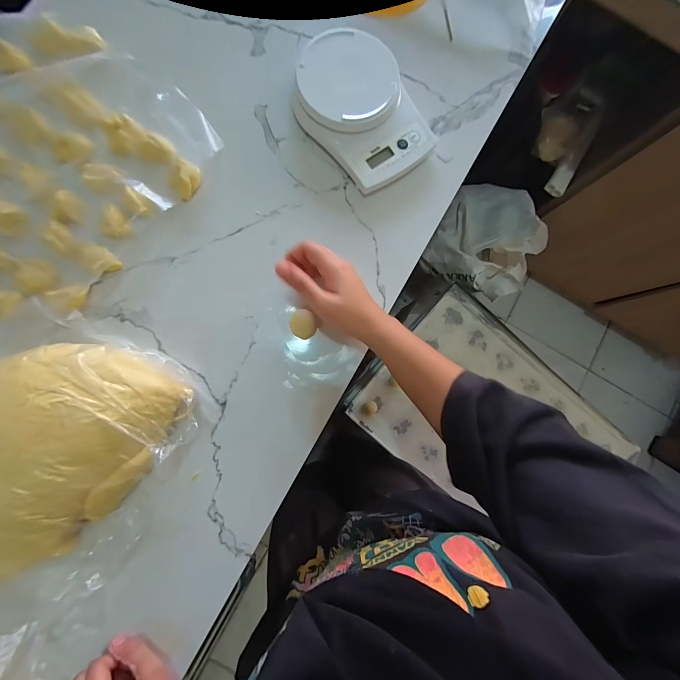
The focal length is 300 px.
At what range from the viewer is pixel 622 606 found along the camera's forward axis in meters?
0.158

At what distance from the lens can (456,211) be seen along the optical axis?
0.840 m

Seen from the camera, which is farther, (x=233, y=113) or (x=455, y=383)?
(x=233, y=113)

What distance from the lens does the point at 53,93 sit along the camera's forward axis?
35.7 centimetres

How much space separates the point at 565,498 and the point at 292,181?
43.4cm

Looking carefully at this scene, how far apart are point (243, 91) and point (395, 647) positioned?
56.3 centimetres

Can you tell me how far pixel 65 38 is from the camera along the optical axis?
1.199 feet

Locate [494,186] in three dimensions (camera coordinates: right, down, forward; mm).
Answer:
(453, -451, 893)

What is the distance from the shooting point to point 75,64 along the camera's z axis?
1.170 ft

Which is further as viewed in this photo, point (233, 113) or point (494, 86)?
point (494, 86)

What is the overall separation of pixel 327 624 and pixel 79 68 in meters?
0.603

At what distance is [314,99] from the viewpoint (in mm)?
367

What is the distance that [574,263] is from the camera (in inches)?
44.06

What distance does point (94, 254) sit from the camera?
1.140 feet

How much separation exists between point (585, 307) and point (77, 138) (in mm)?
1555

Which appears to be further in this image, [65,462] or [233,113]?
[233,113]

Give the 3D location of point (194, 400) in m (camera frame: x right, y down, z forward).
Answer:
(-0.170, 0.071, 0.358)

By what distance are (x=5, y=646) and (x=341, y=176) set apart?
1.929 feet

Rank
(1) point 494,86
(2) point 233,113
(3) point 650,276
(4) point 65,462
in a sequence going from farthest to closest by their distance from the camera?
1. (3) point 650,276
2. (1) point 494,86
3. (2) point 233,113
4. (4) point 65,462

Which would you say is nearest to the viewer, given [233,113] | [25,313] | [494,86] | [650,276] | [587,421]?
[25,313]

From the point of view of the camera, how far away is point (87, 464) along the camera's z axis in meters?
0.299

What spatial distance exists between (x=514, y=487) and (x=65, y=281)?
507mm

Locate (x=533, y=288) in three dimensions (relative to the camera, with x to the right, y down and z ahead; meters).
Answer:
(0.814, -0.215, 1.281)
